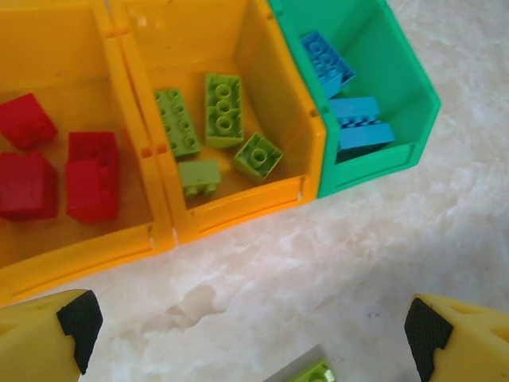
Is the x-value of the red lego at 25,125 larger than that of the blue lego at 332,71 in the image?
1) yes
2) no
2
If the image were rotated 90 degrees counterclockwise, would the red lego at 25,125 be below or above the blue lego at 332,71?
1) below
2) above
1
